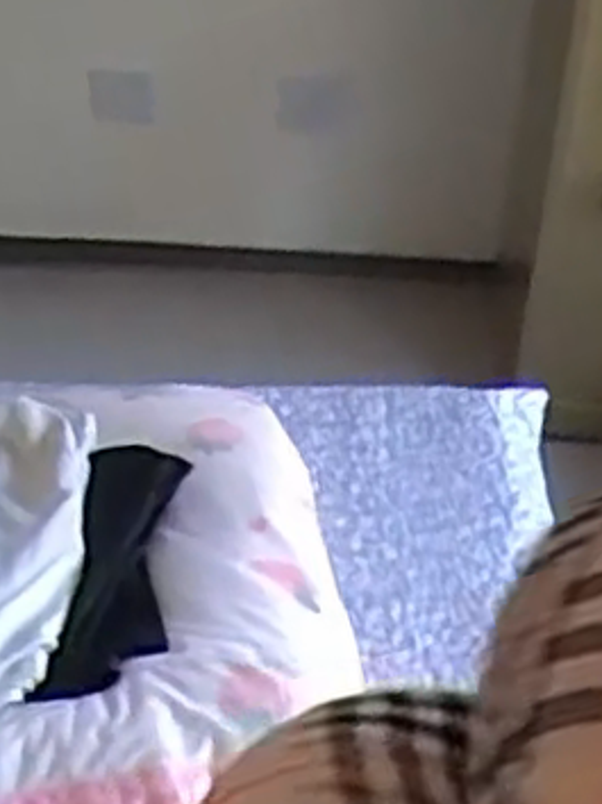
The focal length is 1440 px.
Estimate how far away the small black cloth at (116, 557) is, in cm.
104.6
